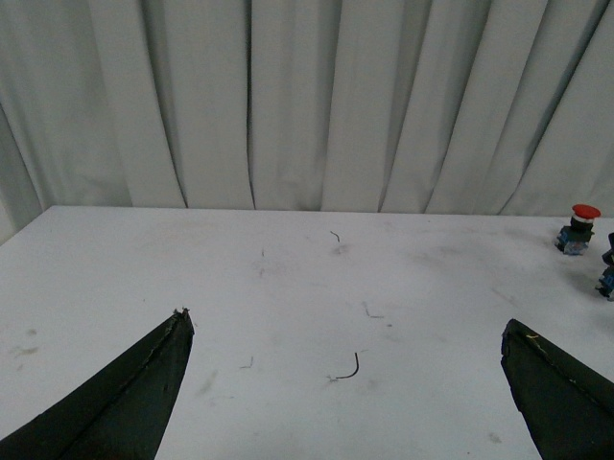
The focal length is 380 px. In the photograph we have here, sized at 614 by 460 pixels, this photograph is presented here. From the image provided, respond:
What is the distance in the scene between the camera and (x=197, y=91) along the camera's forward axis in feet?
1.796

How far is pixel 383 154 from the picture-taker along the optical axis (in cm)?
62.0

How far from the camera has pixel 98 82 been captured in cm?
55.3

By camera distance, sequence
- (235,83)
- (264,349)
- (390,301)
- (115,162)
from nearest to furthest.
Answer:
(264,349)
(390,301)
(235,83)
(115,162)

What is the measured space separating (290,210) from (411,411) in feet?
1.373

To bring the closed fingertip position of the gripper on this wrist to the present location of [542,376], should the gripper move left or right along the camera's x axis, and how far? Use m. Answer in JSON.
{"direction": "right", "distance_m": 0.043}

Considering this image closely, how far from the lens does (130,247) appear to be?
578mm

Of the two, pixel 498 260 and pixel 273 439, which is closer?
pixel 273 439

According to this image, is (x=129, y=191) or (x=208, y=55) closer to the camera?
(x=208, y=55)

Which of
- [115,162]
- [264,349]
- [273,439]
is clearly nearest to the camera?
[273,439]

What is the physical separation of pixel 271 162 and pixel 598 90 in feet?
1.668

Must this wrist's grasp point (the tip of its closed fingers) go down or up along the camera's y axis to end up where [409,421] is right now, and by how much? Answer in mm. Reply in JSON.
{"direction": "down", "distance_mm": 151}

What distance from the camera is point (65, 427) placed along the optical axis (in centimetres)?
6.1

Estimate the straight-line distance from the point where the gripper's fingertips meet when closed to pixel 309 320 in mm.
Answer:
366

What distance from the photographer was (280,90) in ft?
1.811

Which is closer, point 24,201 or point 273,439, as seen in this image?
point 273,439

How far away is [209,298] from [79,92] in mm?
367

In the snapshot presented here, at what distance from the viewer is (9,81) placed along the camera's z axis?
0.543 m

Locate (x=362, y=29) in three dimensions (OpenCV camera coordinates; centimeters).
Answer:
(7.2, -27.2, 50.2)

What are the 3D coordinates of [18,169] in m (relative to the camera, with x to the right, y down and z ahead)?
(-0.463, -0.106, 0.607)

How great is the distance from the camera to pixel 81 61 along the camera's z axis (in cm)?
53.3

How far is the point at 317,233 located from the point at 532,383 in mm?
549

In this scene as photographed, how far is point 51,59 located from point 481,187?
2.265 feet

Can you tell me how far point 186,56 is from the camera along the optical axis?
519 mm

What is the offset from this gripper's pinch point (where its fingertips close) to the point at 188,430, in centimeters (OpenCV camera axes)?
(-11.3, 15.1, 23.2)

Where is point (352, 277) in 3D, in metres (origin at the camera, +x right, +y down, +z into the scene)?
(0.063, 0.059, 0.536)

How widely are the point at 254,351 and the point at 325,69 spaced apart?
0.392m
